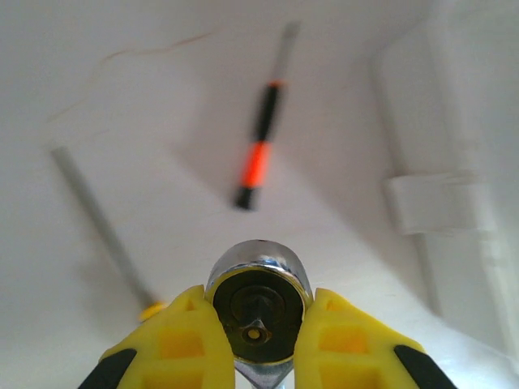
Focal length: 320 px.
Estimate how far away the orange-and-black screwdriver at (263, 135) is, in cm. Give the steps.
Actual size ≈ 14.5 cm
Edges: (244, 208), (295, 22)
Size in pixels = sqrt((295 - 244)^2 + (208 - 22)^2) = 193 px
Depth = focal length * actual size / size in pixels = 320 * 14.5 / 193 = 24.0 cm
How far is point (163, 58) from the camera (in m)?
0.209
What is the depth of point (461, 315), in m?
0.256
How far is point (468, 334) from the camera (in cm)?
25.5
